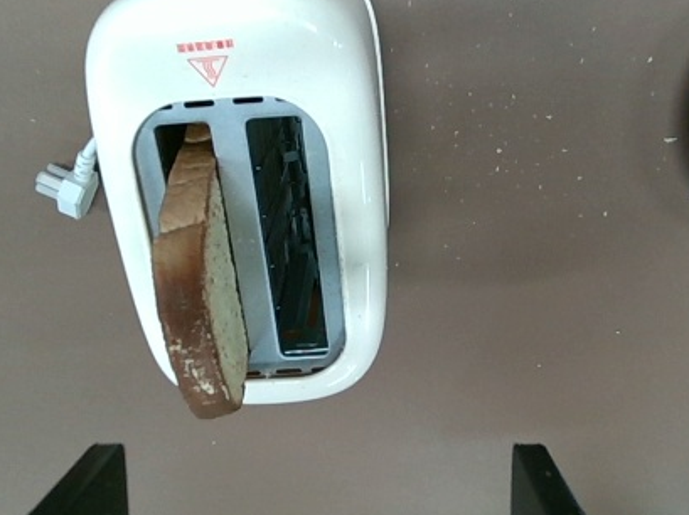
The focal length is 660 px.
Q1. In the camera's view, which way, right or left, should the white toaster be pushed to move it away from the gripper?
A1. Left

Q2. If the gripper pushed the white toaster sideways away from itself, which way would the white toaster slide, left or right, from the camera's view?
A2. Left

